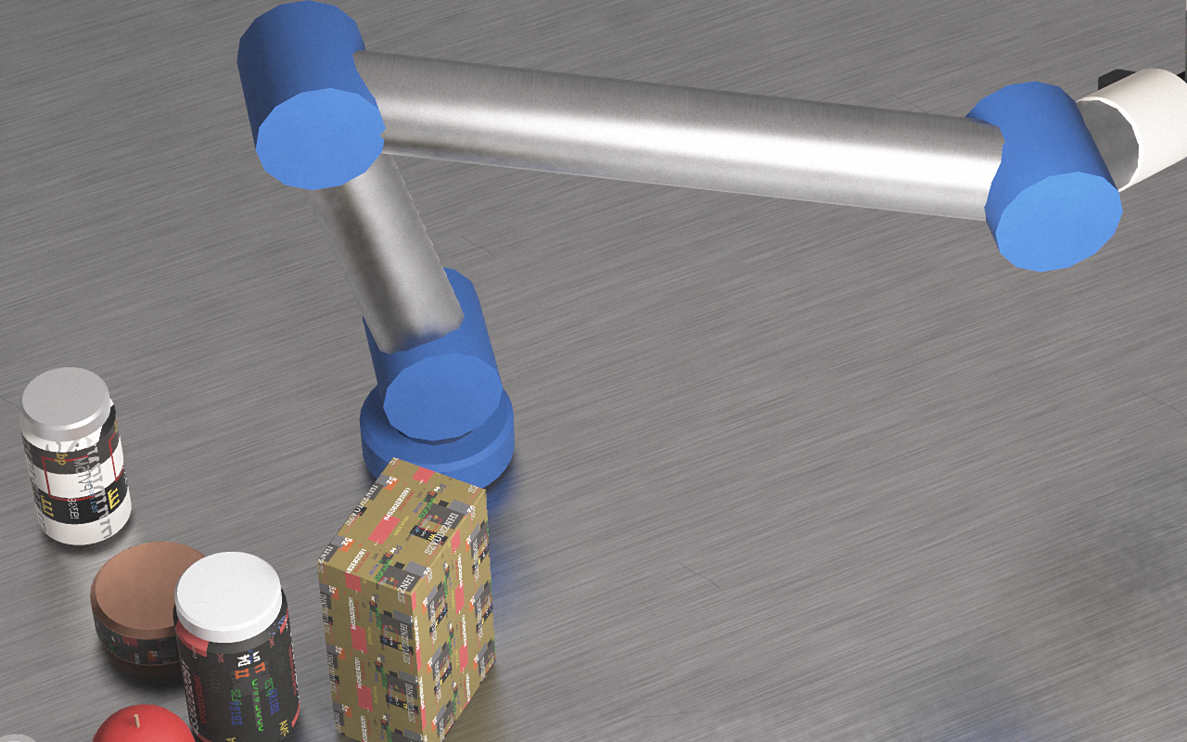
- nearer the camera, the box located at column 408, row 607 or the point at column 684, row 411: the box located at column 408, row 607
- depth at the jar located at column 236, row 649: 2.08 metres
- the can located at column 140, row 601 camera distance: 2.20 metres
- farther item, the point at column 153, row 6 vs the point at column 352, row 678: the point at column 153, row 6
